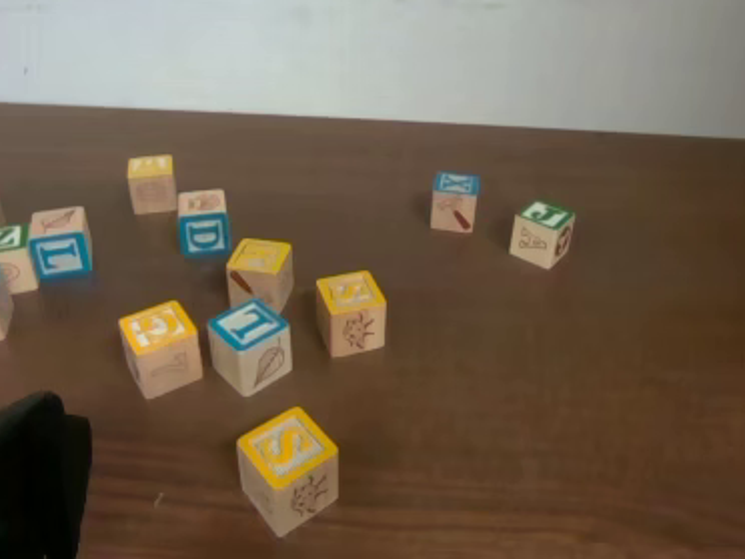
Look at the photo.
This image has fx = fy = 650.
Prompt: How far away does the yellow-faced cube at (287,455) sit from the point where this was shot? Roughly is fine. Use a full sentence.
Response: The distance between the camera and the yellow-faced cube at (287,455) comes out to 0.26 metres.

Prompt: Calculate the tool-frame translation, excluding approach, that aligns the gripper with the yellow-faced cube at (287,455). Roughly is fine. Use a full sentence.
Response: In the gripper frame, pointing the fingers straight at the yellow-faced cube at (287,455) calls for a shift of 0.04 metres to the left and 0.13 metres down.

